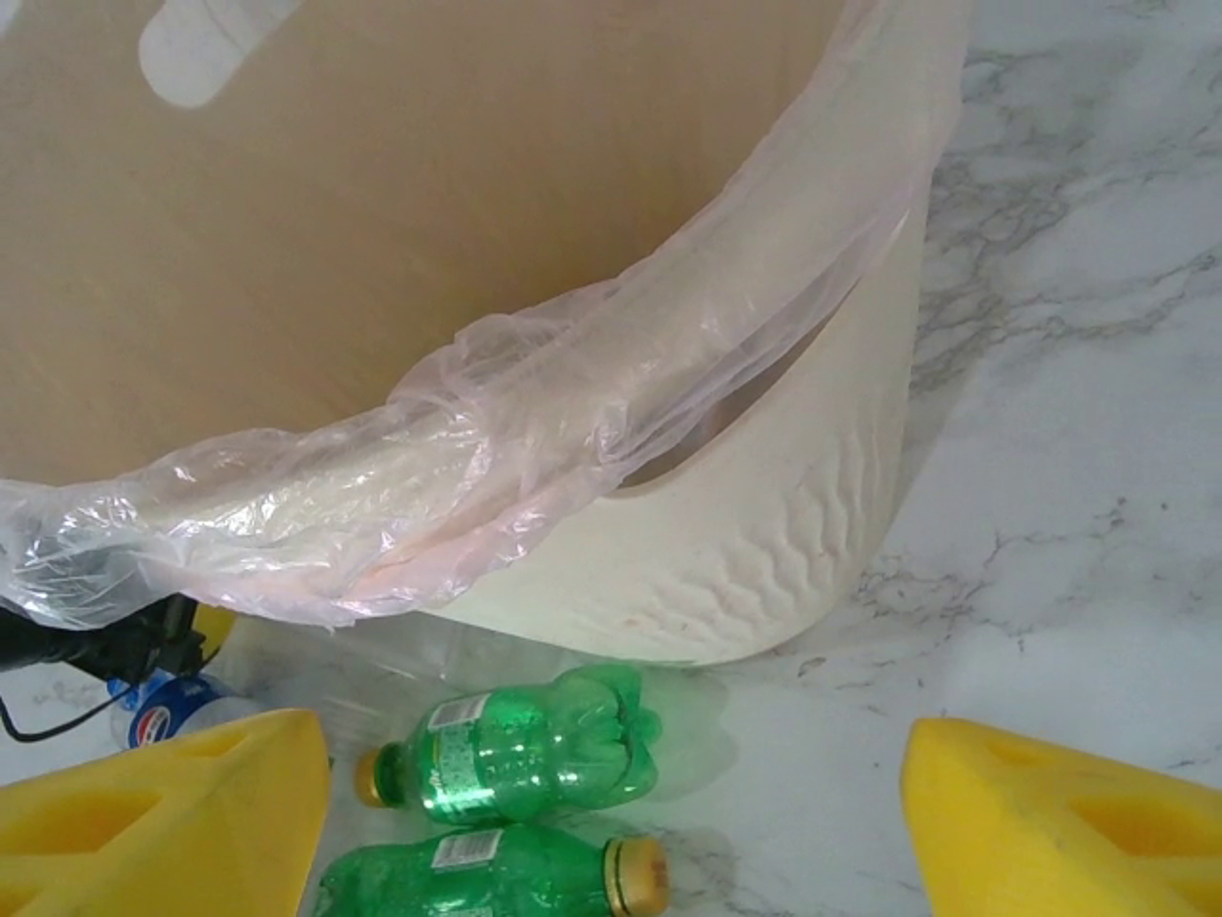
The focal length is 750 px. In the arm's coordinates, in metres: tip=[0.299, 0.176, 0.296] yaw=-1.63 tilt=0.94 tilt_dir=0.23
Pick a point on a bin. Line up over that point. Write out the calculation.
Bin: pixel (764, 516)
Going straight down, the gripper lands at: (854, 809)
Offset right in the picture ≈ 0.005 m (measured in the arm's xy plane; from this camera angle, the point appears left of the landing spot)
Offset up in the picture ≈ 0.066 m
Picture right, in the arm's axes = (cos(yaw), sin(yaw)) = (cos(-1.63), sin(-1.63)) = (-0.059, -0.998)
Picture up, in the arm's axes = (-sin(yaw), cos(yaw)) = (0.998, -0.059)
Move = offset right × picture right + offset up × picture up = 0.005 × (-0.059, -0.998) + 0.066 × (0.998, -0.059) = (0.066, -0.009) m
Target = tip + move = (0.299, 0.176) + (0.066, -0.009) = (0.365, 0.167) m
Length of the move = √(0.066² + (-0.009)²) = 0.067 m
Lined up already (within 0.02 m)? 0.067 ≥ 0.02, so no
